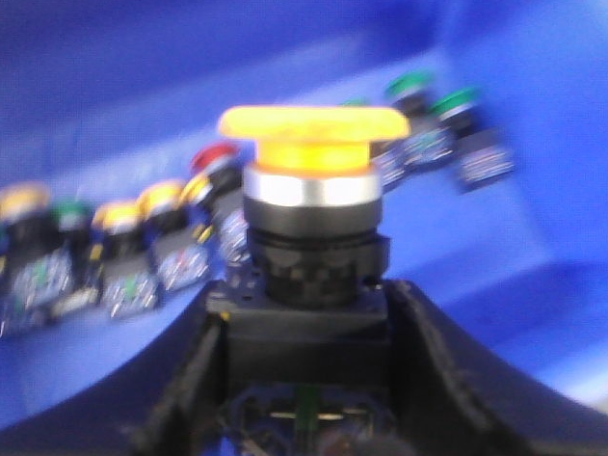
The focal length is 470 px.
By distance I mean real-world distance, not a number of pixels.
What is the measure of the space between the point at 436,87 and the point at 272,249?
1.161ft

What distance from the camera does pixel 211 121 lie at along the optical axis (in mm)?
400

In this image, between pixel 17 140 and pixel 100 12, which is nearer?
pixel 100 12

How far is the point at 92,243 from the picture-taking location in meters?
0.340

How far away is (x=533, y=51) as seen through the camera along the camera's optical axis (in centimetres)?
30.9

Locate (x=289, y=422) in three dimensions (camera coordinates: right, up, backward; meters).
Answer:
(-0.003, -0.040, -0.101)

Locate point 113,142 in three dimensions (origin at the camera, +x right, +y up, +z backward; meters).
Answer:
(-0.158, 0.071, -0.390)

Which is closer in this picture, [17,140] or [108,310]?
[108,310]

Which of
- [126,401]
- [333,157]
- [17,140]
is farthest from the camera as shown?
[17,140]

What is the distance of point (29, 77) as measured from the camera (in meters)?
0.331

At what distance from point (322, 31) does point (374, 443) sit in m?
0.377

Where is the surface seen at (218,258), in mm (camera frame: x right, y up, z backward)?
(-65, -23, -359)

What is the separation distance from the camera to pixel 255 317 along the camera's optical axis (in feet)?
0.319

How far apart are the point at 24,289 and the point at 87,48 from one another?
167 millimetres

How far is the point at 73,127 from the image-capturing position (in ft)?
1.283

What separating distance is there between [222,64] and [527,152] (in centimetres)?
25.4

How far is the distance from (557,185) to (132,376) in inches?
13.26

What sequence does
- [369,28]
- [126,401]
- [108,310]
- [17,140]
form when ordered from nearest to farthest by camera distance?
[126,401], [108,310], [17,140], [369,28]

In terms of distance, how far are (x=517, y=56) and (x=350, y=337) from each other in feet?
0.991

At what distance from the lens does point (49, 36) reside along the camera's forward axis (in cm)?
30.4

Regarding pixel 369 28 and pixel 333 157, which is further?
pixel 369 28

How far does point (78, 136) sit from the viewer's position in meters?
0.390

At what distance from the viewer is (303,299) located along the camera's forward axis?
99 mm
